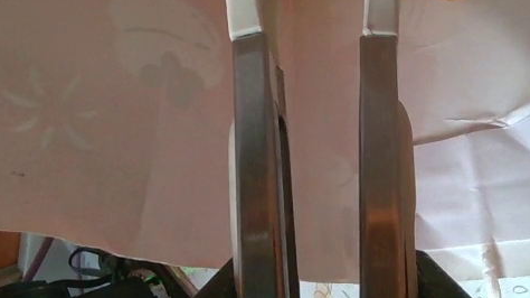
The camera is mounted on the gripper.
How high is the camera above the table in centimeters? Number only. 21.0
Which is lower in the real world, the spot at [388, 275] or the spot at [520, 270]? spot at [520, 270]
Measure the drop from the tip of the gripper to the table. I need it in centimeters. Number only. 13.7
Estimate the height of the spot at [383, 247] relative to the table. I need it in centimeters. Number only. 14.6
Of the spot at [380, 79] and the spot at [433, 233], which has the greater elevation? spot at [380, 79]
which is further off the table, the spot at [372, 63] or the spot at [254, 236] spot at [254, 236]
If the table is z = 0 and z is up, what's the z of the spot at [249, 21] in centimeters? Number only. 15.0
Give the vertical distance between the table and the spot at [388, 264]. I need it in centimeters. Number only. 14.6
